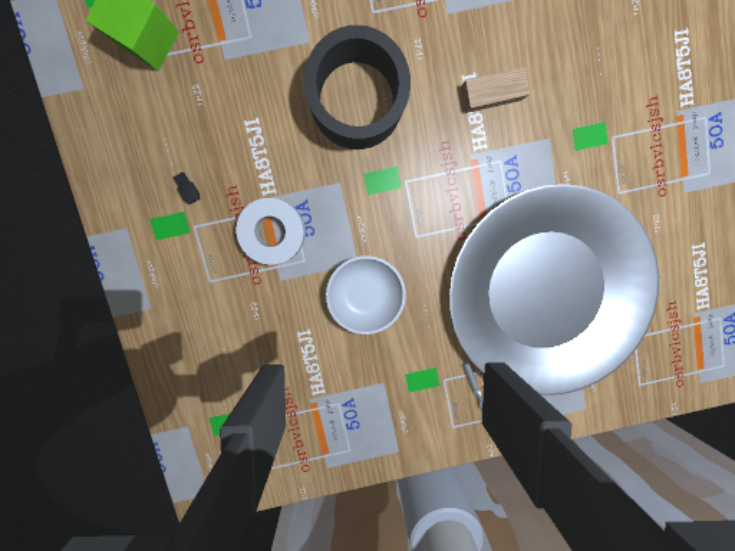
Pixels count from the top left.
**Does the gap between the lens and the cube at pixel column 135, row 27 exceed 20 inches? Yes or no?**
No

**The surface at column 9, row 182 is how far from the plate at pixel column 556, row 287, in inches?**
61.4 inches

**Can you tell how far the plate at pixel column 556, row 287 is from the camera, in inches?**
16.1 inches

